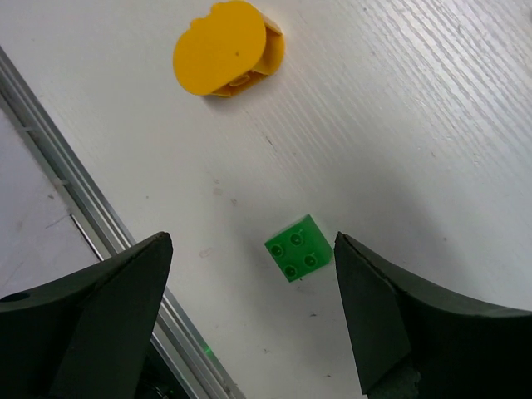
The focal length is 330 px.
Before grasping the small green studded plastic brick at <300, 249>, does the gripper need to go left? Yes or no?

no

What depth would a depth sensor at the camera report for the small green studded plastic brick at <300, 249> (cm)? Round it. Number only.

21

